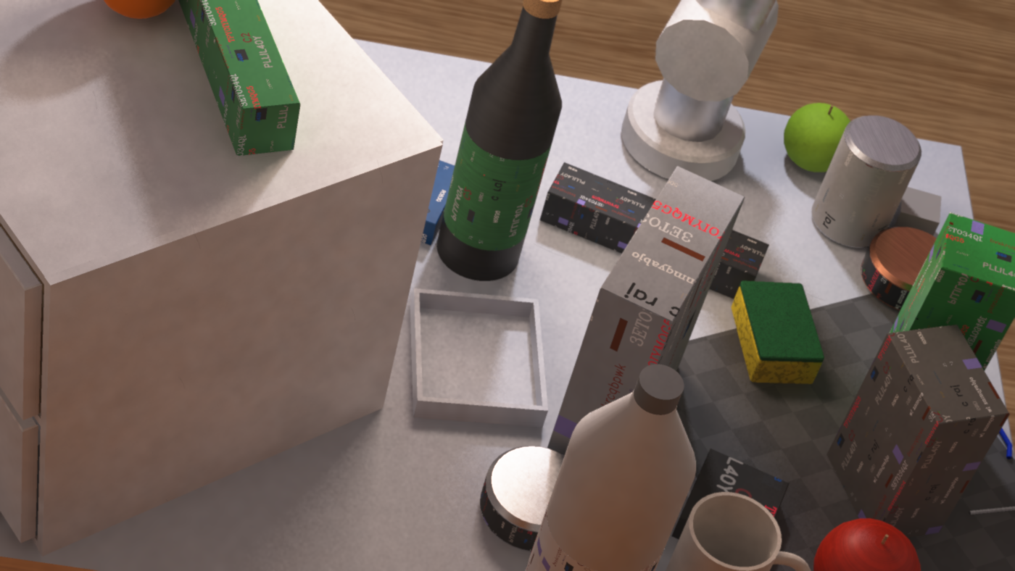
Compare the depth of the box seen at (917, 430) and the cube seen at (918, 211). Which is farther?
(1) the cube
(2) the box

(1) the cube

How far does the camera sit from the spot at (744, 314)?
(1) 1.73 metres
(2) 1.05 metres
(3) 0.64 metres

(1) 1.73 metres

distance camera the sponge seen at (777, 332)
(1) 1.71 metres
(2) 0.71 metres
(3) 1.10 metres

(1) 1.71 metres

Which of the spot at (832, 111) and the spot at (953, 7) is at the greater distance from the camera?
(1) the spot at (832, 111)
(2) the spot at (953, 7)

(2) the spot at (953, 7)

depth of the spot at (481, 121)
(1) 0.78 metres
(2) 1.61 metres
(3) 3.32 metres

(2) 1.61 metres

